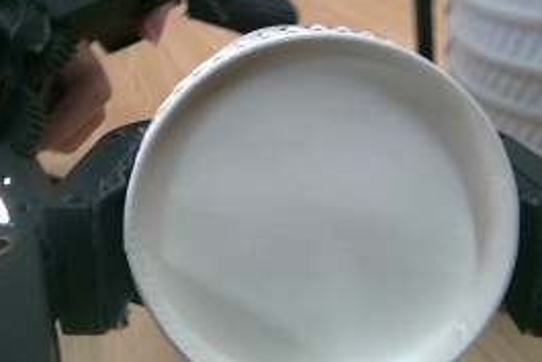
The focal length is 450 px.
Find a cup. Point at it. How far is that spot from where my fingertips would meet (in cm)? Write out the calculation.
Where the fingertips would meet: at (298, 158), depth ~ 11.2 cm
Cup: at (322, 197), depth ~ 7.1 cm
Ahead = object depth - fingertip depth = 7.1 - 11.2 = -4.1 cm
Right of the fingertips ~ 0.1 cm
Down from the fingertips ~ 0.3 cm
Distance = sqrt(ahead**2 + right**2 + down**2) = sqrt((-4.1)**2 + 0.1**2 + 0.3**2) = 4.1 cm
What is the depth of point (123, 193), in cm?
7.4
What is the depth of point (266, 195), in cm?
7.1
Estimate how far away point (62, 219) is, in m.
0.067
